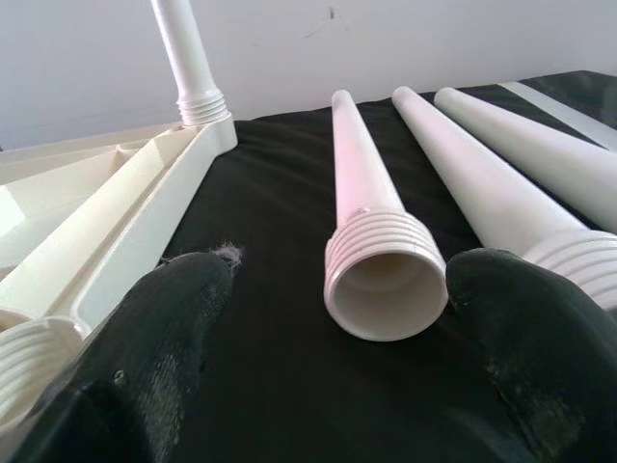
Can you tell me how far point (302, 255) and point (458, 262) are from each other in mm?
165

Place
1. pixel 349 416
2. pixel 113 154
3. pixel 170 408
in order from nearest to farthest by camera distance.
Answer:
pixel 170 408
pixel 349 416
pixel 113 154

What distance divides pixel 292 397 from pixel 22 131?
2.200 feet

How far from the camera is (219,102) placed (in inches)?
16.98

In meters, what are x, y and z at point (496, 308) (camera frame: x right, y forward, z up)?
(0.037, 0.078, -0.015)

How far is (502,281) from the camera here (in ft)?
0.26

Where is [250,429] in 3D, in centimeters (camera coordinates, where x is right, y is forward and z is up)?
(-2.4, 15.4, -7.7)

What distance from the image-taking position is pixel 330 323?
19.7 cm

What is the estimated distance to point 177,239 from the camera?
0.973 feet

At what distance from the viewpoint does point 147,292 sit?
0.07 meters

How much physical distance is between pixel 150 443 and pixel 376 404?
113 millimetres

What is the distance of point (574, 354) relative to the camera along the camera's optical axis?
0.06 metres

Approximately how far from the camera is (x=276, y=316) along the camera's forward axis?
20.7 cm

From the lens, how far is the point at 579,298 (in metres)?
0.07

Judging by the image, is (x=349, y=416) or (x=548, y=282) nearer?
(x=548, y=282)

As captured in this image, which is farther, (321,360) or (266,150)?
(266,150)

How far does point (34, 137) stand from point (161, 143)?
0.36 meters

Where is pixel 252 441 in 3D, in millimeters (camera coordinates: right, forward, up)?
(-22, 150, -80)

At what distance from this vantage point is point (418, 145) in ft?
1.28

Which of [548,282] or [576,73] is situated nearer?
[548,282]

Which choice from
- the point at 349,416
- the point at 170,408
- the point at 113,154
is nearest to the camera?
the point at 170,408

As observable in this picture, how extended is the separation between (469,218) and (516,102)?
0.35m
